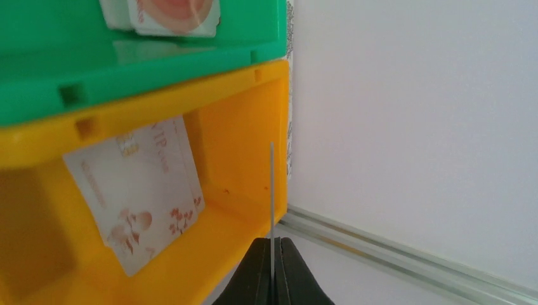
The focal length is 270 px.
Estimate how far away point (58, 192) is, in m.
0.145
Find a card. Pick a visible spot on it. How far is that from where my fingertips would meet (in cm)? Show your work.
Where the fingertips would meet: pixel (275, 252), depth ~ 9.5 cm
Card: pixel (127, 171), depth ~ 13.7 cm
Ahead = object depth - fingertip depth = 13.7 - 9.5 = 4.2 cm
Right of the fingertips ~ -7.4 cm
Down from the fingertips ~ -2.6 cm
Total distance = sqrt(ahead**2 + right**2 + down**2) = sqrt(4.2**2 + (-7.4)**2 + (-2.6)**2) = 8.9 cm
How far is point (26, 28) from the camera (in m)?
0.122
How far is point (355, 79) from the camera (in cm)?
30.5
